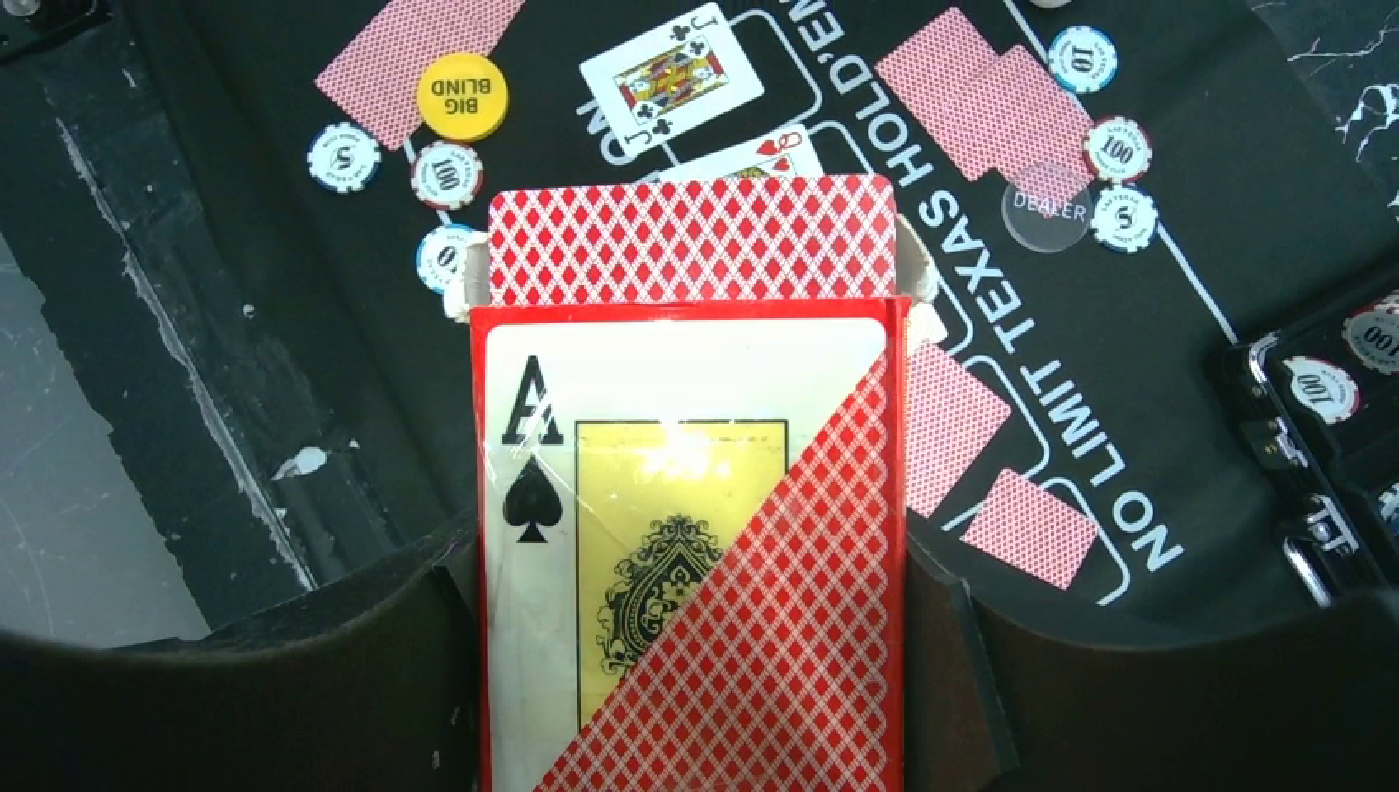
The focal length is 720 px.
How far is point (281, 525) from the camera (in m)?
0.379
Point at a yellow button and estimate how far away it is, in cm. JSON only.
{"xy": [464, 94], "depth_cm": 39.7}
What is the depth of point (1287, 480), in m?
0.372
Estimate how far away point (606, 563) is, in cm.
10.4
